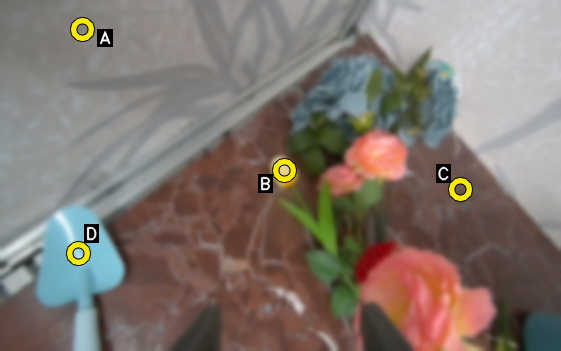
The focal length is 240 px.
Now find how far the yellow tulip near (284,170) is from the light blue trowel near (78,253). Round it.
Best guess: 24 cm.
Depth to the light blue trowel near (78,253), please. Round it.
Roughly 26 cm.
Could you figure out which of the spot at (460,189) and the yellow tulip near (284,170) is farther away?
That's the spot at (460,189).
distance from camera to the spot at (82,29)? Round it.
Roughly 19 cm.
